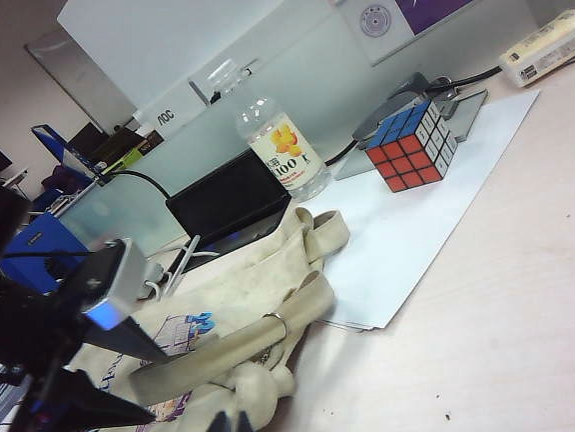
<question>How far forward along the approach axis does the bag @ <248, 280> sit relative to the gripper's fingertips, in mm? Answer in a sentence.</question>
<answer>Along where the gripper points, the separation between its tips and the bag @ <248, 280> is 347 mm.</answer>
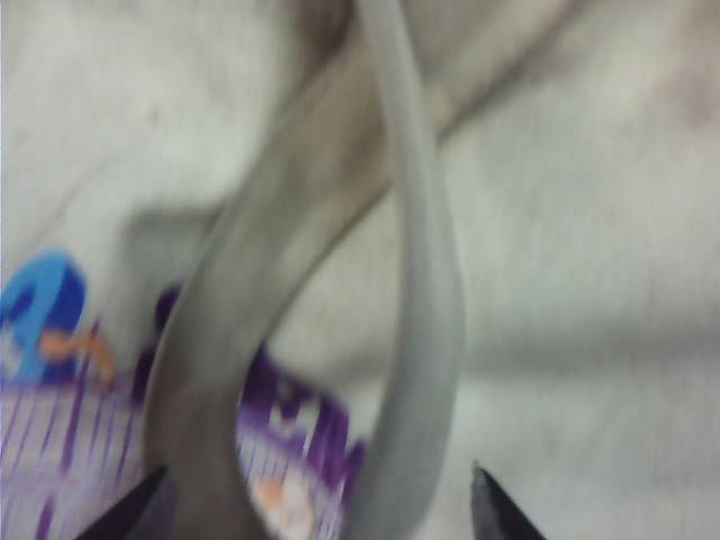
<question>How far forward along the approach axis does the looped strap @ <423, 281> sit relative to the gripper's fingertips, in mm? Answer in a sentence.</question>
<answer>Along where the gripper points, the separation between its tips and the looped strap @ <423, 281> is 56 mm.</answer>
